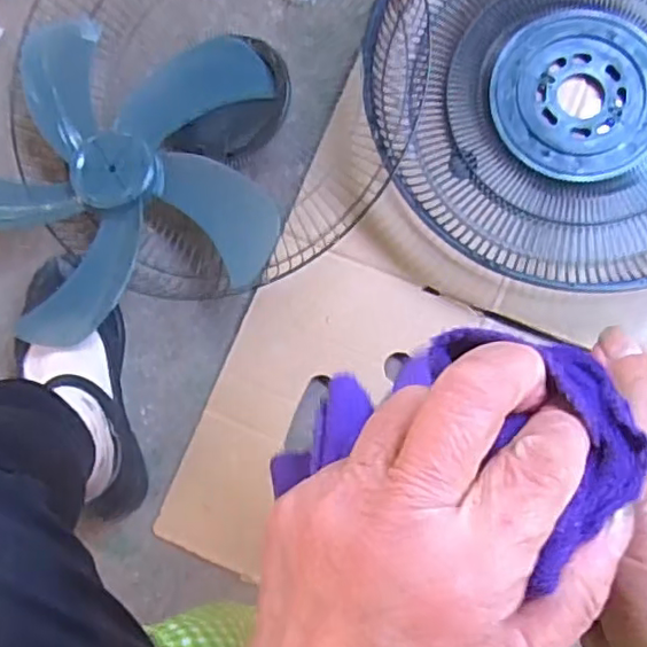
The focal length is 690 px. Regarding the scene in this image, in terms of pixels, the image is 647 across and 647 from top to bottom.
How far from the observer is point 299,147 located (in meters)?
0.708

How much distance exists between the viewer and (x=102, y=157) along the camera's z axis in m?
0.674

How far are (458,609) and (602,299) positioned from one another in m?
0.540

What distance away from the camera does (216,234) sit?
64.5 centimetres

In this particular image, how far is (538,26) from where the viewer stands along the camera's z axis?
2.237 ft

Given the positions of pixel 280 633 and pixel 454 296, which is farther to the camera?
pixel 454 296

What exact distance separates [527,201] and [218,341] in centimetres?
32.4

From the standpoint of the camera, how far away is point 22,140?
71.2 cm

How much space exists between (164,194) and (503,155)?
0.321 m

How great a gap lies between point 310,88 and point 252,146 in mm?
94

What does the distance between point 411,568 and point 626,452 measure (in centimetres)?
7.0

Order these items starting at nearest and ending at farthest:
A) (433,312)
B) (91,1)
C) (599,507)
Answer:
1. (599,507)
2. (433,312)
3. (91,1)

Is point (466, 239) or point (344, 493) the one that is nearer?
point (344, 493)

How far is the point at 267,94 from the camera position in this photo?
2.199 ft

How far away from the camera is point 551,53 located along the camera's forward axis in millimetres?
676

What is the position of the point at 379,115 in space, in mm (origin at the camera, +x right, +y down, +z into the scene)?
(54, -194, 665)

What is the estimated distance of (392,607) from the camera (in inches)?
6.02

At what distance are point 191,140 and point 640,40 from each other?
17.42 inches

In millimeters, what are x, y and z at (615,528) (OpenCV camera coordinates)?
(81, 56, 182)

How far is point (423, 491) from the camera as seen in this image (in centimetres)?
16.3

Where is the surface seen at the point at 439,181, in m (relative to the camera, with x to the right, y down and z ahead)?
(0.113, -0.134, 0.668)

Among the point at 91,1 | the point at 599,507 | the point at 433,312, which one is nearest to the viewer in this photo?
the point at 599,507
